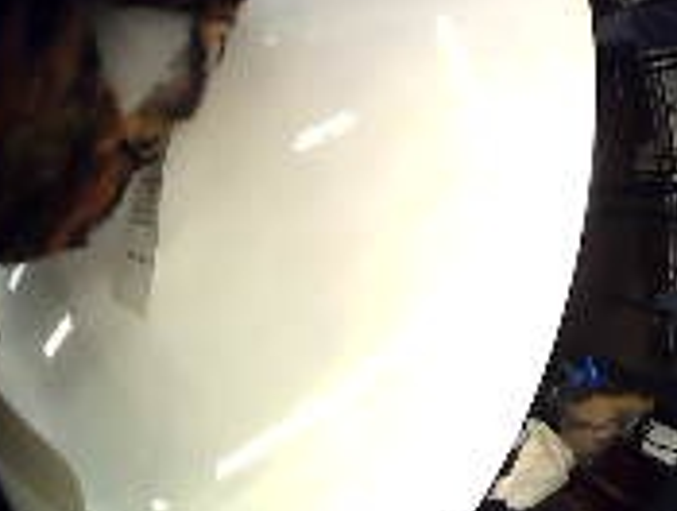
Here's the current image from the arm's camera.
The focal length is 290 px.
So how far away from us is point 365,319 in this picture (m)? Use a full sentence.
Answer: The depth of point 365,319 is 0.096 m.
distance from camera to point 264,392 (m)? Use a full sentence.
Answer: The camera is separated from point 264,392 by 0.097 m.
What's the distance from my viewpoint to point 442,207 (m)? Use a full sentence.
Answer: Relative to the camera, point 442,207 sits at a depth of 0.093 m.
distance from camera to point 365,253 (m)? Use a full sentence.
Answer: The distance between the lens and point 365,253 is 0.093 m.
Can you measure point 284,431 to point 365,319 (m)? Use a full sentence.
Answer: Taking depth into account, point 284,431 and point 365,319 are 0.052 m apart.
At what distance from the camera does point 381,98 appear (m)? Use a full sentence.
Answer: The distance from the camera to point 381,98 is 0.085 m.
